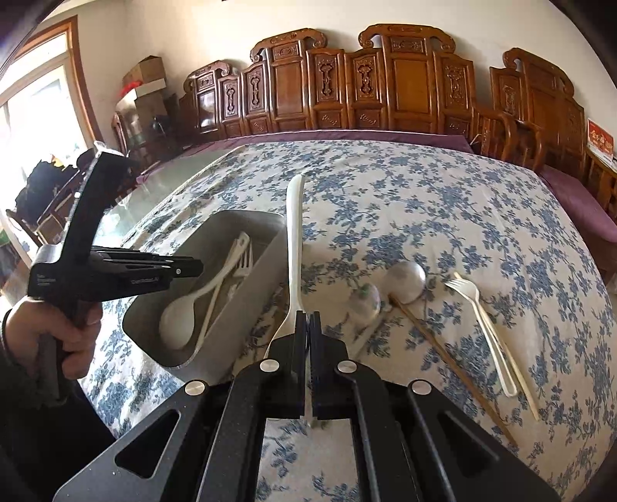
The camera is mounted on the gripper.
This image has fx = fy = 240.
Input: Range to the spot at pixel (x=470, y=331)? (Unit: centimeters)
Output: 18.5 cm, roughly.
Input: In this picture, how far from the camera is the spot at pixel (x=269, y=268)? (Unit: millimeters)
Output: It's about 243 mm away.
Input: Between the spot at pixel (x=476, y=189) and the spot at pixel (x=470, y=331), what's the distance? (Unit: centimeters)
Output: They're about 32.2 cm apart.
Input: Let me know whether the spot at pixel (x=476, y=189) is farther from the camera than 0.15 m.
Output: yes
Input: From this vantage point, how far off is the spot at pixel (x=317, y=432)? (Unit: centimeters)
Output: Its depth is about 15.1 cm.
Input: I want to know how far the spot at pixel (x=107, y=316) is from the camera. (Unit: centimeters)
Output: 27.0 cm.
